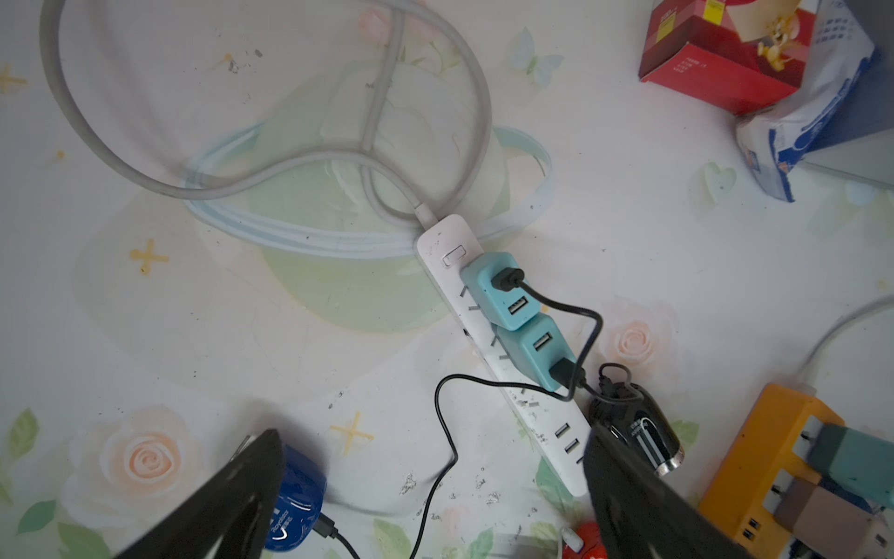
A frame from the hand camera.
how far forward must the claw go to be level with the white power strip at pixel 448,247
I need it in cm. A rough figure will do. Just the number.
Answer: 14
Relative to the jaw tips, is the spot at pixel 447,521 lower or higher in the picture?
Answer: lower
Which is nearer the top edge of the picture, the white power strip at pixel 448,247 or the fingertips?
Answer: the white power strip at pixel 448,247
